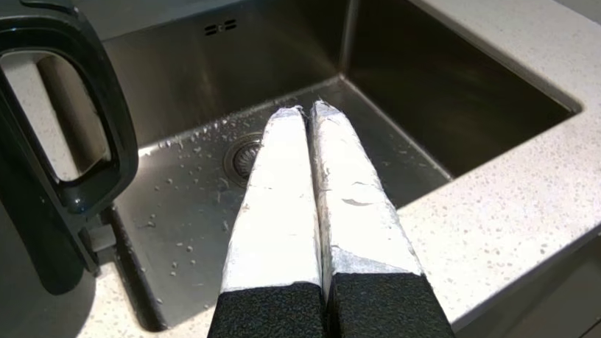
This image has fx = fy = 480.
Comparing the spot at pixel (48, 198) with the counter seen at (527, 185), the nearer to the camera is the spot at pixel (48, 198).
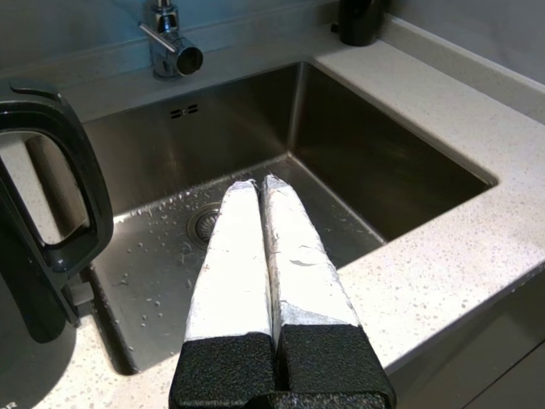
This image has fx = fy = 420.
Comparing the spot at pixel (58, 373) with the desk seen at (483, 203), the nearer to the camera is the spot at pixel (58, 373).
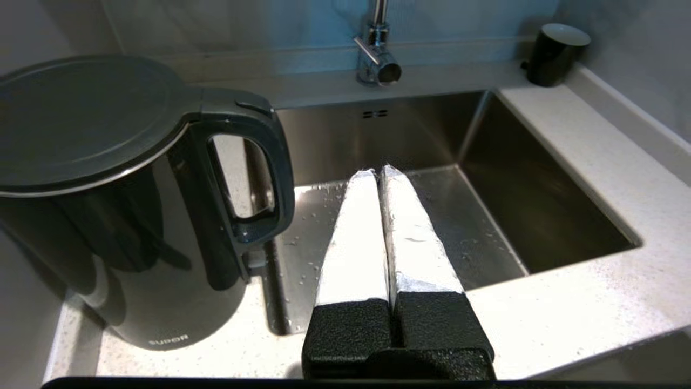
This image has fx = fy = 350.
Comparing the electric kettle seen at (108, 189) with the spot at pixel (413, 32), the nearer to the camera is the electric kettle seen at (108, 189).
